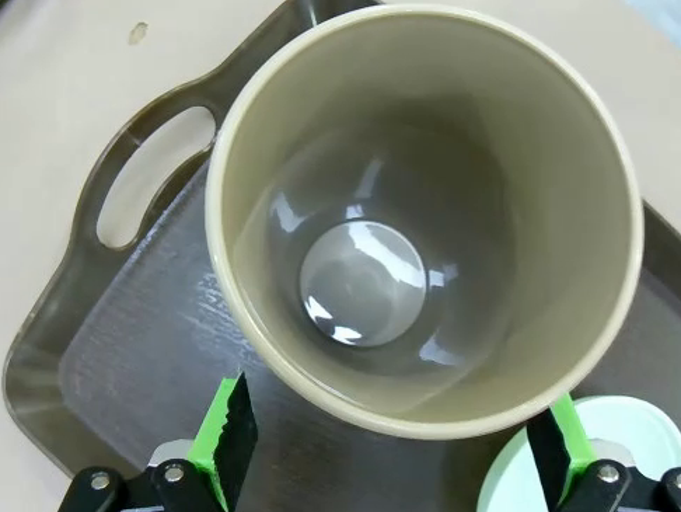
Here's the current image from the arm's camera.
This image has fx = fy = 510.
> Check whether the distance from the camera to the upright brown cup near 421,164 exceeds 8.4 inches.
nope
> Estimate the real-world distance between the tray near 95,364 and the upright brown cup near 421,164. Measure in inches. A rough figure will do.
8
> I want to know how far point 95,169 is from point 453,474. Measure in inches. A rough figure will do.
9
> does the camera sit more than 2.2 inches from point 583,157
yep
